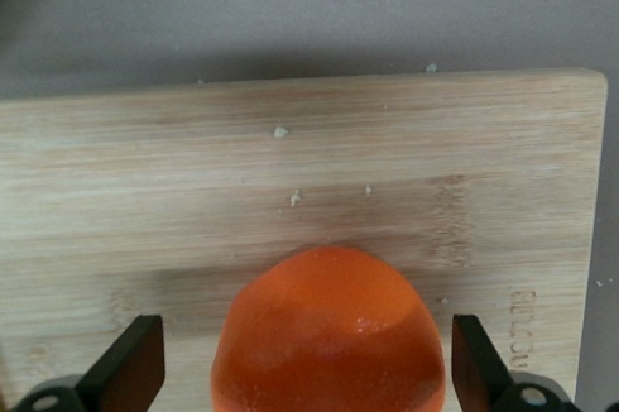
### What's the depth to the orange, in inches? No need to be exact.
It's roughly 5 inches from the lens.

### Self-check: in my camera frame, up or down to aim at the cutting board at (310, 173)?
Shift up.

